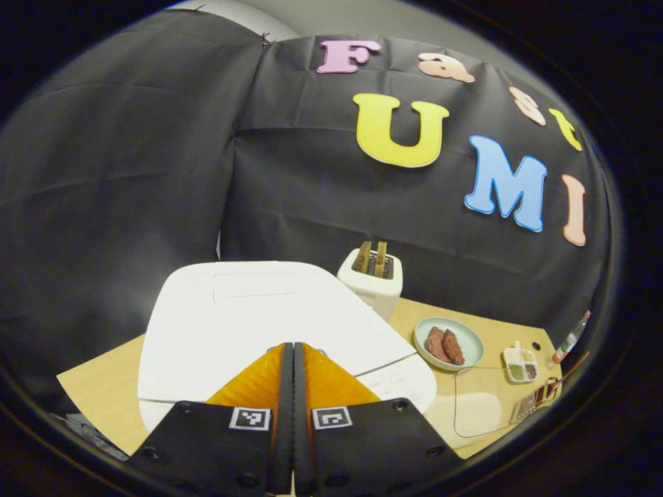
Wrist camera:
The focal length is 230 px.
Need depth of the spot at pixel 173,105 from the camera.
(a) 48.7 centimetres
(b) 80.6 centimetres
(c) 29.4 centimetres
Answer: (a) 48.7 centimetres
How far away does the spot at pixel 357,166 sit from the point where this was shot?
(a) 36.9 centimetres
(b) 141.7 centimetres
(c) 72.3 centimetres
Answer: (c) 72.3 centimetres
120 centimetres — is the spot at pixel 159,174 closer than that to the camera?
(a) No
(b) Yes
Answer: (b) Yes
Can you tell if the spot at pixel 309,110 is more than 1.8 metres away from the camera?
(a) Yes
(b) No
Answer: (b) No
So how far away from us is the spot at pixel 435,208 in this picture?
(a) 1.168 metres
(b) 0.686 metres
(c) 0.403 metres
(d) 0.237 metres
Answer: (b) 0.686 metres
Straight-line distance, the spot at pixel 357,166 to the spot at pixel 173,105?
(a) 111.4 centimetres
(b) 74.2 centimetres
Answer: (b) 74.2 centimetres
